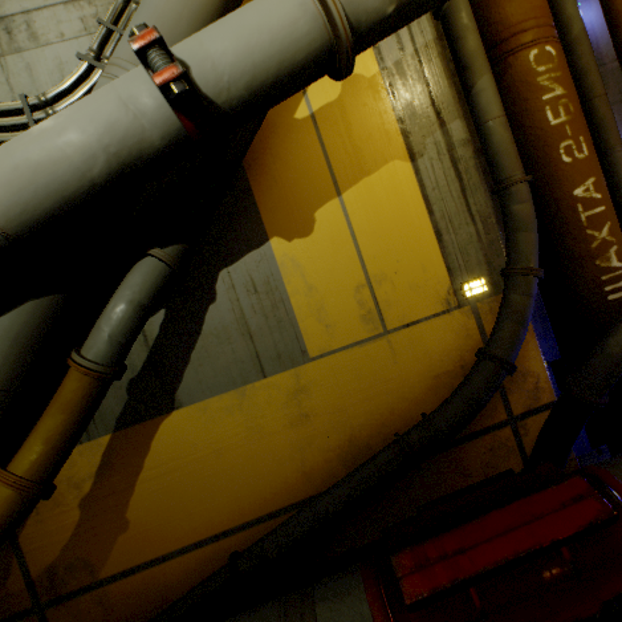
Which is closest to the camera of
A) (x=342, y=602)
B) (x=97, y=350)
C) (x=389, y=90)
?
(x=342, y=602)

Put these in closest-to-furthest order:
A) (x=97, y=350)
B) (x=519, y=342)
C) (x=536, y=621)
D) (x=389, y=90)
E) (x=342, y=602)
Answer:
(x=536, y=621)
(x=342, y=602)
(x=97, y=350)
(x=519, y=342)
(x=389, y=90)

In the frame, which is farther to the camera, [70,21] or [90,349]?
[70,21]

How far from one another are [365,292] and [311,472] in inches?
59.6

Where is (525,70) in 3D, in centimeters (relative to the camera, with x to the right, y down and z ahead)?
(173, -192, 319)

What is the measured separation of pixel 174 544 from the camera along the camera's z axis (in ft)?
11.3

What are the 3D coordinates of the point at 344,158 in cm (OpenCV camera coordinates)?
(28, -125, 342)

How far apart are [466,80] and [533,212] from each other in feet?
3.90

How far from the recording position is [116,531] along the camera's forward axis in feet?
11.3

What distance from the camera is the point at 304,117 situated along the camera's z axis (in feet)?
11.2

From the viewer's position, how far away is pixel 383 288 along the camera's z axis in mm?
3438

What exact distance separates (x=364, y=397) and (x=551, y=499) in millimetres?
1480

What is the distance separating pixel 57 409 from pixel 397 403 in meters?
2.34

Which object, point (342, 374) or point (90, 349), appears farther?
point (342, 374)

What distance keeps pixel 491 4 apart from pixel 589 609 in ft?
13.6

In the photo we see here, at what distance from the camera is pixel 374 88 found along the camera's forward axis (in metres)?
3.41

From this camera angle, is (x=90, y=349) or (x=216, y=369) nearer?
(x=90, y=349)

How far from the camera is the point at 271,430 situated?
136 inches

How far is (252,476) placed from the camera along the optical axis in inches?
136

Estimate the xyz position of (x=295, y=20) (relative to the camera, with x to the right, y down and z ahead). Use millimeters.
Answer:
(-75, -1518, 2188)

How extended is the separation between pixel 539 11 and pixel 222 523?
4.78 m

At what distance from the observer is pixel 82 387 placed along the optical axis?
2.69 m

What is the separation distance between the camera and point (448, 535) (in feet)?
8.12
